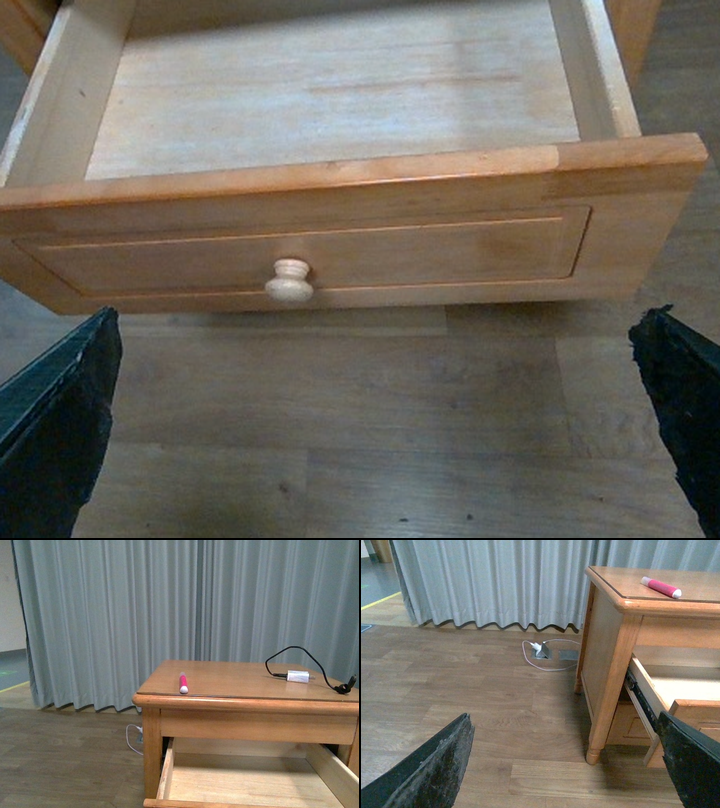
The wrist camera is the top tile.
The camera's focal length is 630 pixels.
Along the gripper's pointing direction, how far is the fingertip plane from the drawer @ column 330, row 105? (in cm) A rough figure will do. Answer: 33cm.
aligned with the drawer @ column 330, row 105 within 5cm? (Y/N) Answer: N.
